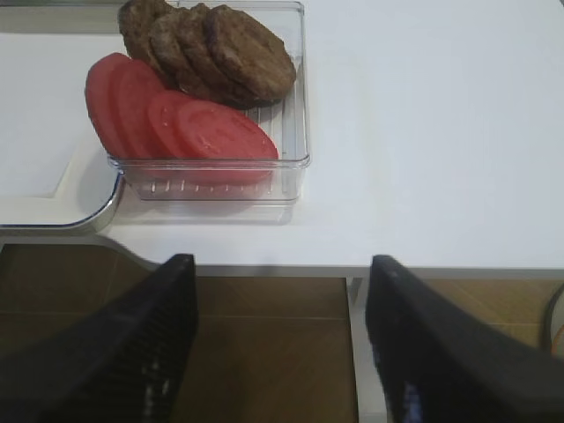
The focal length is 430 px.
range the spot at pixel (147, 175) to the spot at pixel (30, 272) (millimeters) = 1097
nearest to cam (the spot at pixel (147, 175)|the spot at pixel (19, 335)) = spot at pixel (147, 175)
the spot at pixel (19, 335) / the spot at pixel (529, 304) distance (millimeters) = 1300
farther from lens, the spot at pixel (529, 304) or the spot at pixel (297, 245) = spot at pixel (529, 304)
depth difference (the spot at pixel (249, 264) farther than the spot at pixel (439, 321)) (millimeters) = 207
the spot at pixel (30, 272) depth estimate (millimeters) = 1182
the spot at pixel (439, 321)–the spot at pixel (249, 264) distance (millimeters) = 215
